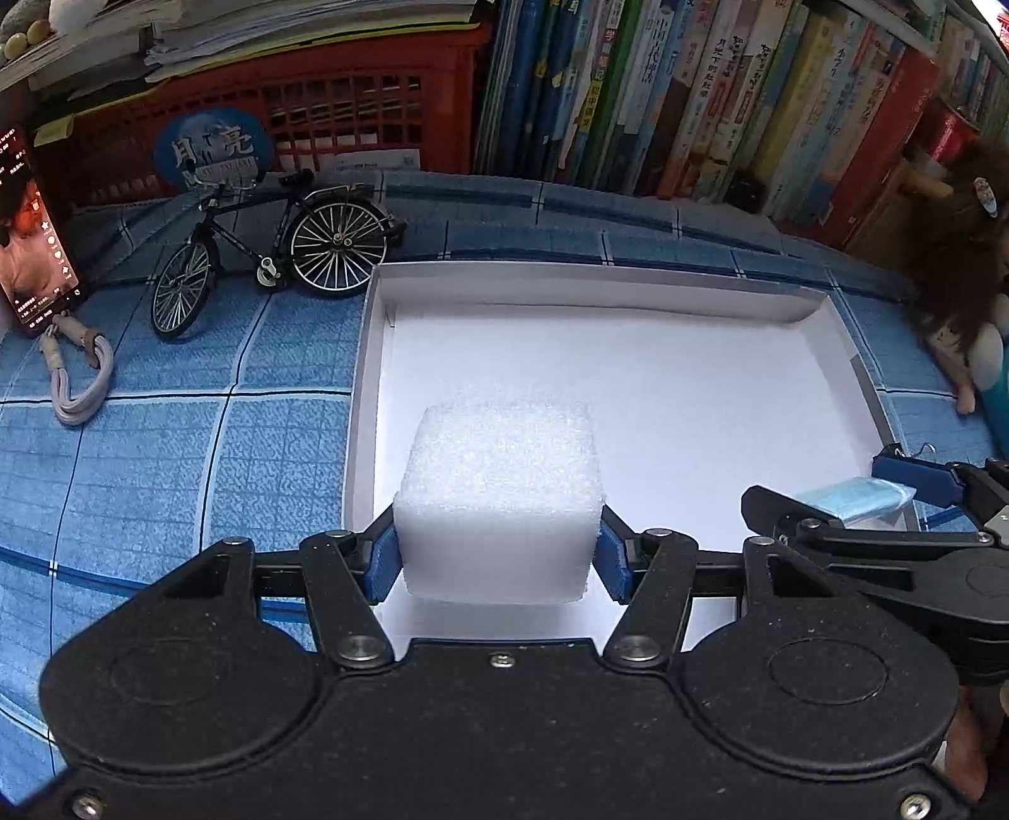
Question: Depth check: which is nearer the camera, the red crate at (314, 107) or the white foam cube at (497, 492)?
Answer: The white foam cube is closer to the camera.

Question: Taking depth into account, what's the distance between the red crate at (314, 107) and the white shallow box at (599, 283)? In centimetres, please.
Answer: The distance is about 21.1 centimetres.

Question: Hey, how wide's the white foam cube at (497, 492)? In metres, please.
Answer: 0.057 metres, roughly.

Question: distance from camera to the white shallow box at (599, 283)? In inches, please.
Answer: Approximately 10.2 inches.

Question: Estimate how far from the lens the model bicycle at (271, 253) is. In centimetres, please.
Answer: It's about 25.9 centimetres away.

